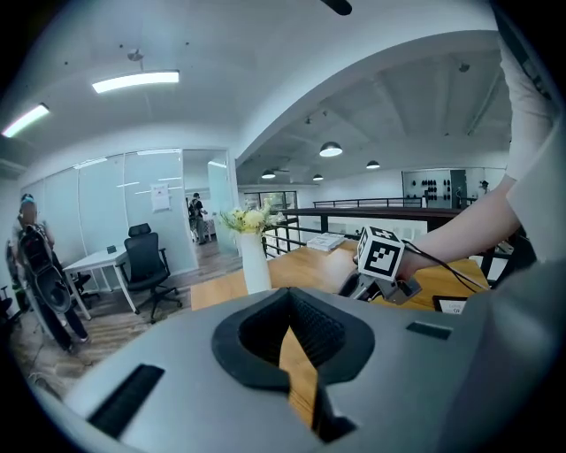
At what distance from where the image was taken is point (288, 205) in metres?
7.746

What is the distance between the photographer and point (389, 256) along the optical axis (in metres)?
0.175

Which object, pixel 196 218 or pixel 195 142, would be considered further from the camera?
pixel 196 218

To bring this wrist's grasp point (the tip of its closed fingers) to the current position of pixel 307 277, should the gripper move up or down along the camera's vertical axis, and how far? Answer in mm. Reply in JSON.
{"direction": "down", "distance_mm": 170}

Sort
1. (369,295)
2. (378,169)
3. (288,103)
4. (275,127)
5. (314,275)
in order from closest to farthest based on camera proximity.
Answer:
(369,295)
(314,275)
(288,103)
(275,127)
(378,169)

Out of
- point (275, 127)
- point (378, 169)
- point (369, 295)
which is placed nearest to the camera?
point (369, 295)

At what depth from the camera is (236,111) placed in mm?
2409

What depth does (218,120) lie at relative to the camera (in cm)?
225.6

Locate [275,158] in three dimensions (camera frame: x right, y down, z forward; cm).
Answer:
(-43.5, -316.3, 596.0)

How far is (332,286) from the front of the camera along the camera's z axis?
46.3 centimetres

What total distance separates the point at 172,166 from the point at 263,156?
4.467 m

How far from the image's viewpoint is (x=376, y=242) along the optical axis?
0.603 ft

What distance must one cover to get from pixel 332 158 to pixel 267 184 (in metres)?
3.540

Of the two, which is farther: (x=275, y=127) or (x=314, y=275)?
(x=275, y=127)

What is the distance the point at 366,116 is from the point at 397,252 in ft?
16.847

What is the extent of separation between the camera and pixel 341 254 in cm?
74.7

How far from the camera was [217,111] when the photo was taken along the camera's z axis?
7.213 feet

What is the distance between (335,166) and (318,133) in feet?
8.864

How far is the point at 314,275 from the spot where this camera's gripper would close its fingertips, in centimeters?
48.8

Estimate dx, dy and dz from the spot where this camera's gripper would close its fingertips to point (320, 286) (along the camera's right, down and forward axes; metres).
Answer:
(0.129, 0.180, 0.363)

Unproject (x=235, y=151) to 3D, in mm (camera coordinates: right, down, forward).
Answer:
(-1059, -1591, 2583)

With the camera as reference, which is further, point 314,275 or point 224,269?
point 224,269

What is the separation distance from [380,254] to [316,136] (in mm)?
5451

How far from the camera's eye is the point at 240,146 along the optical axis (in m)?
2.441

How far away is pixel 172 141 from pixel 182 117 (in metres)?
0.575

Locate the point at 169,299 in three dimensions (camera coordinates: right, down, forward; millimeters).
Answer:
(-1562, 1011, 1333)

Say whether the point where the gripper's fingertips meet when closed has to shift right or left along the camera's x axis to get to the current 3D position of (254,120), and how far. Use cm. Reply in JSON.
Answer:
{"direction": "left", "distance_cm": 51.6}
